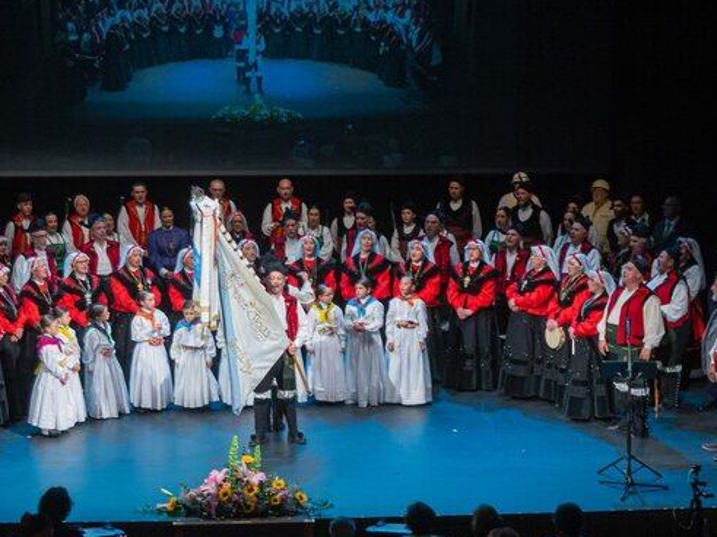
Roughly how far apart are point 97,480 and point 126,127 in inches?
250

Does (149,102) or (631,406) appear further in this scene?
(149,102)

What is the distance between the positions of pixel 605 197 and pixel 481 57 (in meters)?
2.45

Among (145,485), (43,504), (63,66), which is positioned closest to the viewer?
(43,504)

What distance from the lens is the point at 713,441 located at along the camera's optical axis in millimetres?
13609

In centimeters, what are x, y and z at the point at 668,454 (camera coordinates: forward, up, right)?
(1320, -151, 251)

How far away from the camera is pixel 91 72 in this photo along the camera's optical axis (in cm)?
1760

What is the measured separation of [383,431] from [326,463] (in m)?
1.17

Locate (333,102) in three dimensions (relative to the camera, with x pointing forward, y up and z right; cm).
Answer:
(1789, 185, -28)

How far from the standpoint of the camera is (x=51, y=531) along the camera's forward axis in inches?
352

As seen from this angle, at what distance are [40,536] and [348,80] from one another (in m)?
9.83

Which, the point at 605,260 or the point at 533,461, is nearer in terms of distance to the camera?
the point at 533,461

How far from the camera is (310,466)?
41.8ft

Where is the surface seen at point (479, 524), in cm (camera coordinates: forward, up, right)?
(922, -146, 69)

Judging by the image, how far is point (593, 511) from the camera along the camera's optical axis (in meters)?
11.4

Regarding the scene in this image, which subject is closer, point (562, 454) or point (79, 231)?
point (562, 454)

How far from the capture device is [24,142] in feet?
57.5

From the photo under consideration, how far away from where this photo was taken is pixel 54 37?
17422 millimetres

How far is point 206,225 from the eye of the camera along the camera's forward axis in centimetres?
1269

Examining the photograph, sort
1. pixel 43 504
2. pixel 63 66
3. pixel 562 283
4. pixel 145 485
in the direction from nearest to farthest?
pixel 43 504 < pixel 145 485 < pixel 562 283 < pixel 63 66

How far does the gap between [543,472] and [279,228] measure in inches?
164

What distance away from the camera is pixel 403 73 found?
17.9 m

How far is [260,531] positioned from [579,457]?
344cm
